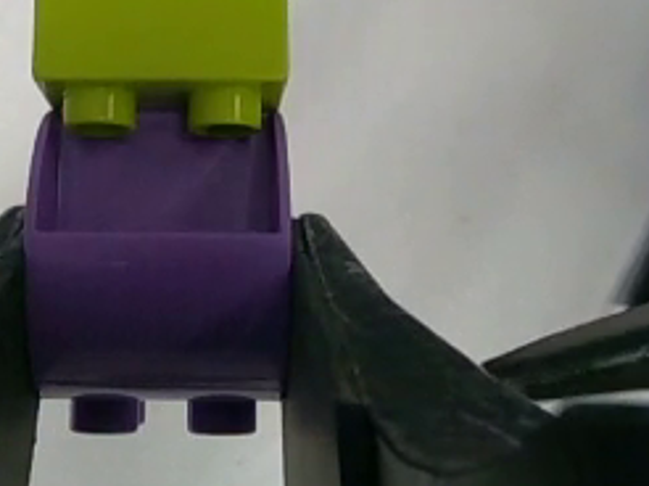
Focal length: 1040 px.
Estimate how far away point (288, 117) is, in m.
0.41
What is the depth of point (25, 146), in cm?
36.1
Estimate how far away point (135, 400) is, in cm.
13.1
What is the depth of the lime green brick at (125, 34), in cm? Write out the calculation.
Actual size ≈ 3.1 cm
Edges: (35, 34), (288, 34)
Apparent size = 288 - 35 = 253 px
Distance = focal length * actual size / apparent size = 1040 * 3.1 / 253 = 12.7 cm
